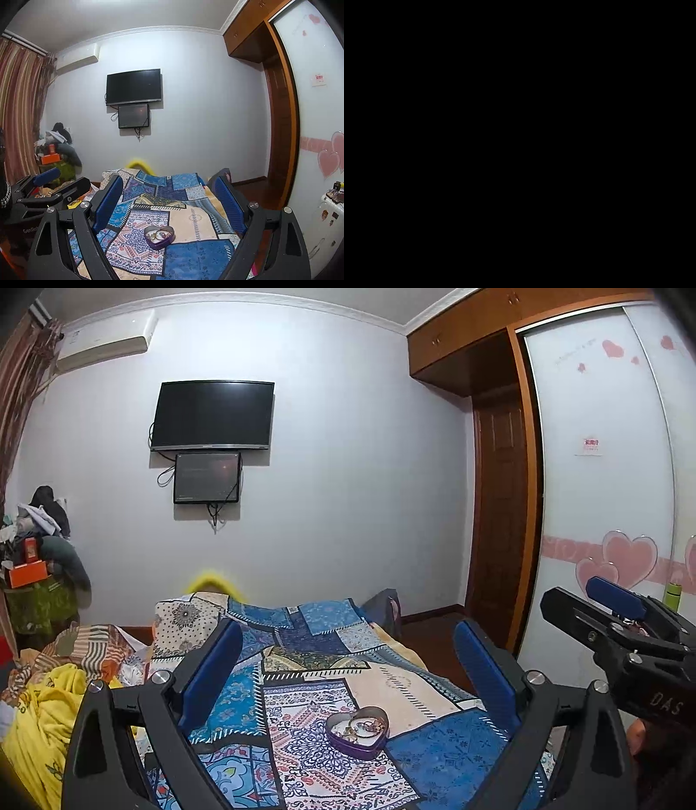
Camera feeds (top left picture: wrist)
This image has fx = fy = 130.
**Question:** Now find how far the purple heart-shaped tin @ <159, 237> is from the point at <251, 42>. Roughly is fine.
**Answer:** About 209 cm.

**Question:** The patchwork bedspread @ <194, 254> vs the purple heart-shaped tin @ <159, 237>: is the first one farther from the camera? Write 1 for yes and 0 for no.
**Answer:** 0

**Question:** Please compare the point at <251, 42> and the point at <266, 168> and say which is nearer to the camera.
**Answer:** The point at <251, 42>.

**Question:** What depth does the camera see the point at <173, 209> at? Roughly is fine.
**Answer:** About 54 cm.

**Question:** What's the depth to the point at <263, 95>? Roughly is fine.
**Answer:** About 169 cm.

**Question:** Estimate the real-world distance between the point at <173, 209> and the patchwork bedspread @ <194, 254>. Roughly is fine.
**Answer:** About 28 cm.

